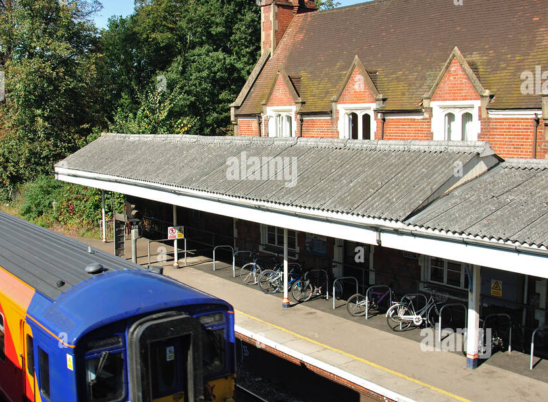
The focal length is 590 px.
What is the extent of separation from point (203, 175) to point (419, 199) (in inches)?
270

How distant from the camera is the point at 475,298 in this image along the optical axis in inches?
408

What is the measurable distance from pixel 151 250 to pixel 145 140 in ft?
13.3

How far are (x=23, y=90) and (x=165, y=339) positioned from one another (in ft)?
82.0

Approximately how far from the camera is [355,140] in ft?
47.7

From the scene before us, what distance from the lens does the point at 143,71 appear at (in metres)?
38.1

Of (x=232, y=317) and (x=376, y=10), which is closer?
(x=232, y=317)

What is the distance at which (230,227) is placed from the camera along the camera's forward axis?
796 inches

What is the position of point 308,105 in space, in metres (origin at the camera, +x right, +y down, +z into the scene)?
(1.25, -3.48, 21.50)

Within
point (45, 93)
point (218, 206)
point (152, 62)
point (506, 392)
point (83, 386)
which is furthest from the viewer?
point (152, 62)

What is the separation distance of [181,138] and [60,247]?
11.5 metres

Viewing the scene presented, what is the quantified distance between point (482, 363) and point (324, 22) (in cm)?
1698

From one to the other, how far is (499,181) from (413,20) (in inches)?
431

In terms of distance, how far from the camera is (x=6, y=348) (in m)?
7.53

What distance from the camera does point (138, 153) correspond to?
798 inches

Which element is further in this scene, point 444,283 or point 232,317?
point 444,283

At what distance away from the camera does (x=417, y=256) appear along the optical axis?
46.6ft

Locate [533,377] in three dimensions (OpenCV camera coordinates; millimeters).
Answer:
(4456, 3043, 10263)

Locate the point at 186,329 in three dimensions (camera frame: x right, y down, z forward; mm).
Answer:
(-910, 1332, 6092)

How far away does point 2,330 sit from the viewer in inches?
301

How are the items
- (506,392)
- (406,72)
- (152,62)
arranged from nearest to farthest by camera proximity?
(506,392), (406,72), (152,62)

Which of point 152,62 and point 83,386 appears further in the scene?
point 152,62

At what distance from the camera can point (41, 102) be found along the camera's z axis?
28.9m
